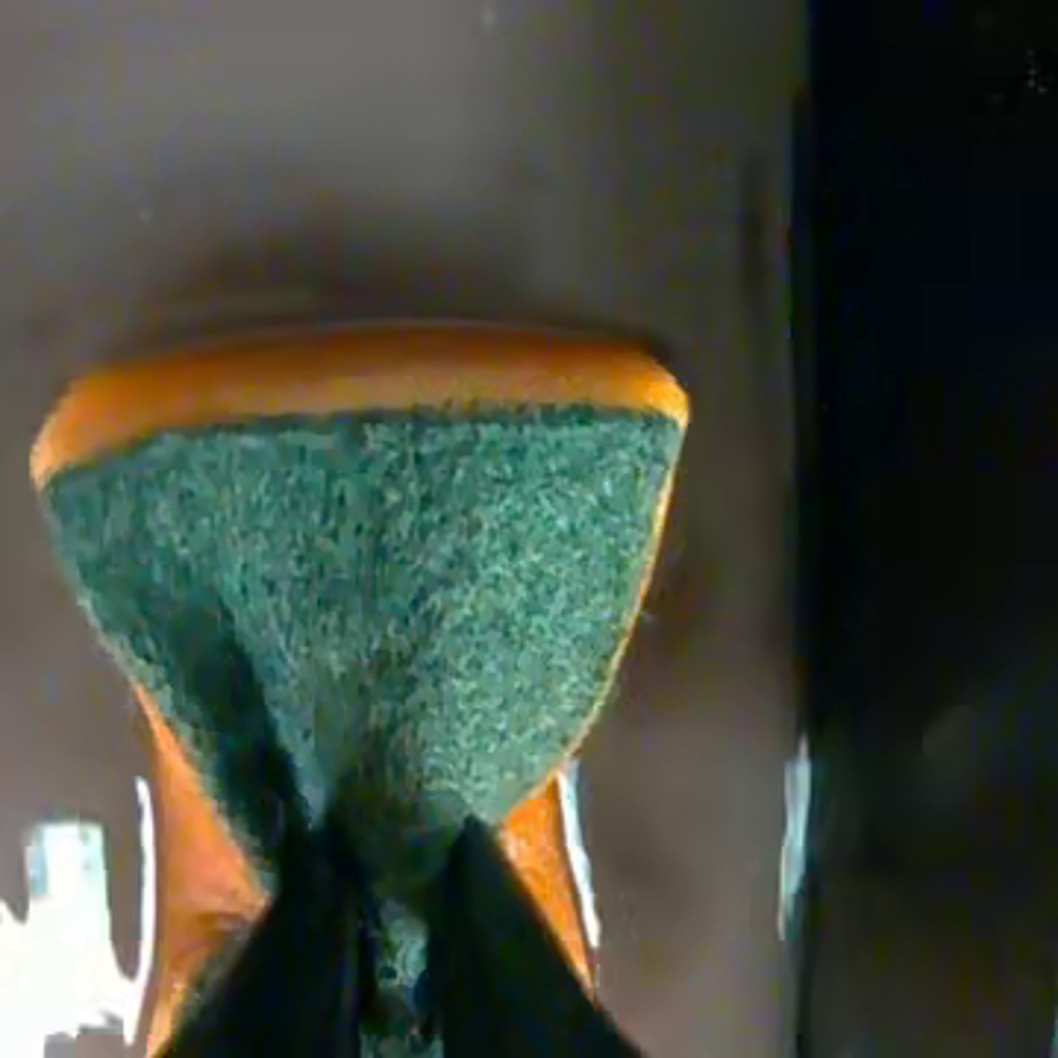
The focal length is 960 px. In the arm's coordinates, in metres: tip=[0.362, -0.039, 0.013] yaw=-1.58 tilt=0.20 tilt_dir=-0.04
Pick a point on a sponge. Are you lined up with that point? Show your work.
Sponge: pixel (357, 504)
Where the gripper would land: (399, 869)
Gap right in the image: about -0.003 m
Gap up in the image: about 0.039 m
Image right, in the arm's axes = (cos(yaw), sin(yaw)) = (cos(-1.58), sin(-1.58)) = (-0.009, -1.000)
Image up, in the arm's axes = (-sin(yaw), cos(yaw)) = (1.000, -0.009)
Move = gap right * image right + gap up * image up = -0.003 * (-0.009, -1.000) + 0.039 * (1.000, -0.009) = (0.039, 0.003) m
Target = tip + move = (0.362, -0.039) + (0.039, 0.003) = (0.401, -0.036) m
Length of the move = sqrt(0.039^2 + 0.003^2) = 0.039 m
Lined up (within 0.02 m)? 0.039 >= 0.02, so no
